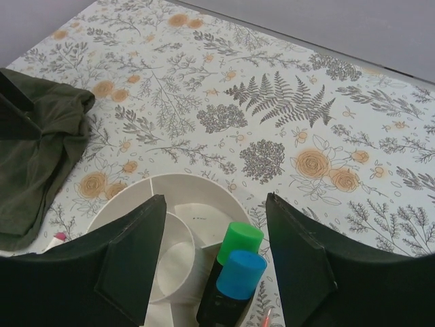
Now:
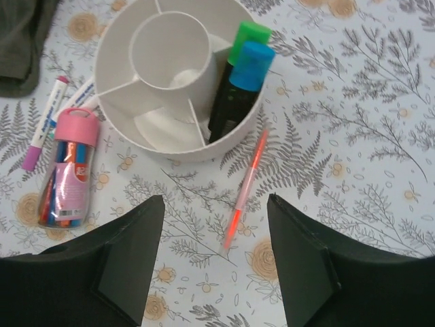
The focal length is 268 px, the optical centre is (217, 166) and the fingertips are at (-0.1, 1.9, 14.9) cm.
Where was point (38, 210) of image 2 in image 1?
out of view
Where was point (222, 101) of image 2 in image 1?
[209, 304]
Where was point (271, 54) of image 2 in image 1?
[262, 268]
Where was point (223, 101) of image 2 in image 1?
[210, 304]
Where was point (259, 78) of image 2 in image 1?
[249, 289]
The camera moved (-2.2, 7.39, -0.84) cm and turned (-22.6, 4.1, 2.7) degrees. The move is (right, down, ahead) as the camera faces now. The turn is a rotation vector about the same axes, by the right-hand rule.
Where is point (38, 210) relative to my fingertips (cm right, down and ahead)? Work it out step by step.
Match in image 1: out of view, so can't triangulate
Estimated depth ≈ 27.6 cm
Right of the camera ≈ -18.7 cm
Down from the camera ≈ 4.6 cm
Offset = (right, down, depth) - fingertips = (-18.7, 4.6, 27.6) - (-0.1, 1.9, 14.9) = (-18.6, 2.7, 12.7) cm
Would the fingertips close on that exact spot? no
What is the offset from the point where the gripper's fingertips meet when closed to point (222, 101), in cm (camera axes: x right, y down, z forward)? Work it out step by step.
Match in image 1: (209, 304)
Lens distortion: small
Corrected for the turn = (209, 304) rotated by (22.6, -4.1, -2.7) degrees = (195, 189)
Disparity in y = 189 - 101 = 88 px
Pixels from centre = 189 - 166 = 23 px
Depth = (focal length × move down - pixels from centre × move ahead) / disparity = (268 × 7.39 - 23 × (-0.84)) / 88 = (1980.52 - (-19.32)) / 88 = 1999.84 / 88 = 22.7 cm
Right of the camera = (x - centre x) × depth / focal length = (222 - 217) × 22.7 / 268 = 0.4 cm
Down from the camera = (y - centre y) × depth / focal length = (101 - 166) × 22.7 / 268 = -5.5 cm
Offset = (right, down, depth) - fingertips = (0.4, -5.5, 22.7) - (-0.1, 1.9, 14.9) = (0.5, -7.4, 7.8) cm
Would the fingertips close on that exact spot? no
